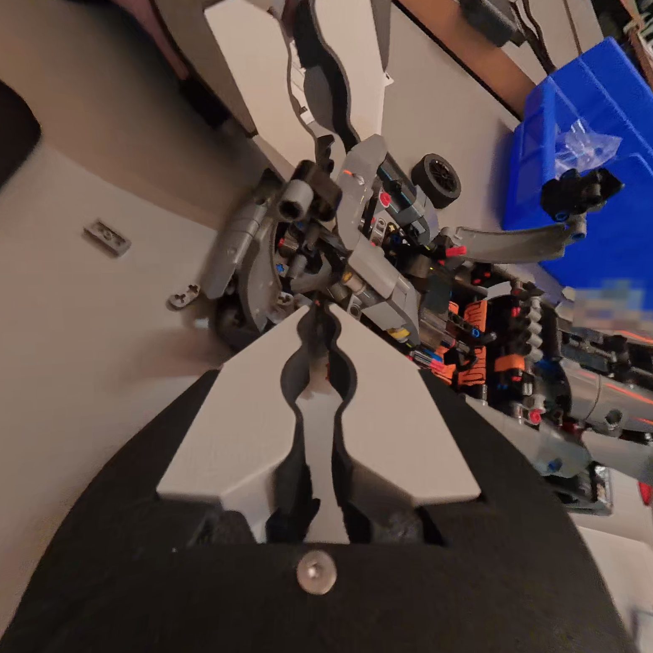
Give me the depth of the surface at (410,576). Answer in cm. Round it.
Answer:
Around 5 cm
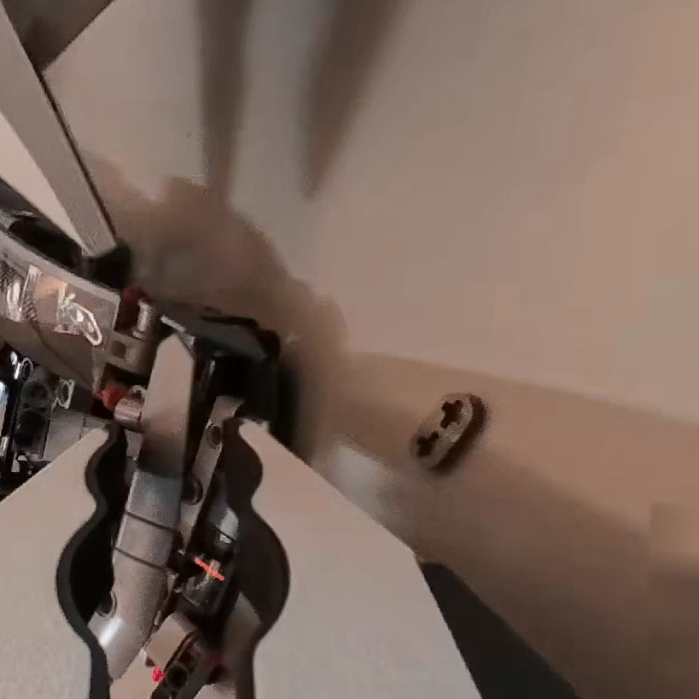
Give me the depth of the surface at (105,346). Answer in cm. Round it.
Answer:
Around 15 cm
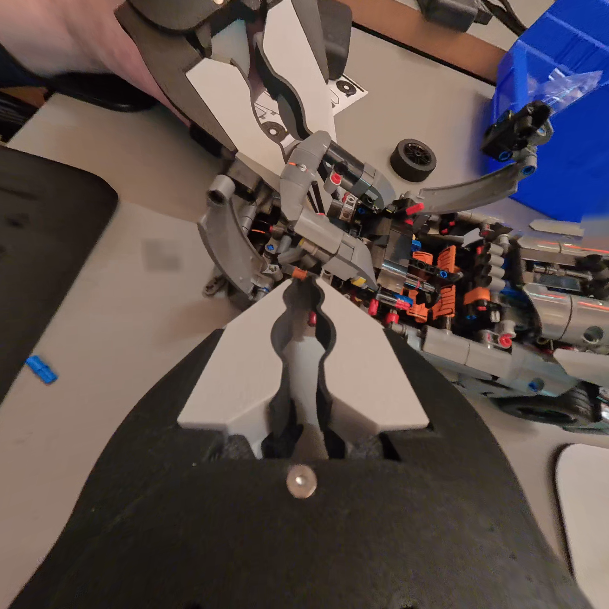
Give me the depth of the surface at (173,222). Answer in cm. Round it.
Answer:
Around 18 cm
